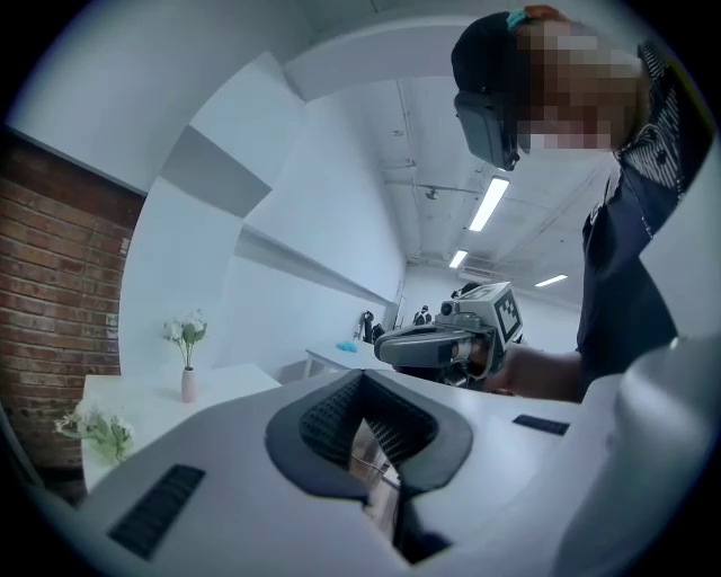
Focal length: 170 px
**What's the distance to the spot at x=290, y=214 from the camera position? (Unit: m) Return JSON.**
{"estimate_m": 0.839}

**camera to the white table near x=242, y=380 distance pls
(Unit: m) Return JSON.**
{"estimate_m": 0.622}

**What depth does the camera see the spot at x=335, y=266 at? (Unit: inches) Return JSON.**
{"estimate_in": 53.3}

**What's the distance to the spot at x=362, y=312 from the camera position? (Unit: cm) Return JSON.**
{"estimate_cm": 249.2}

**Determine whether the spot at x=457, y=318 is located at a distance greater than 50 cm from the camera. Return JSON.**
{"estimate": false}

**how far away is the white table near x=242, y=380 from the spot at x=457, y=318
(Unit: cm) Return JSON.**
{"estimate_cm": 86.5}

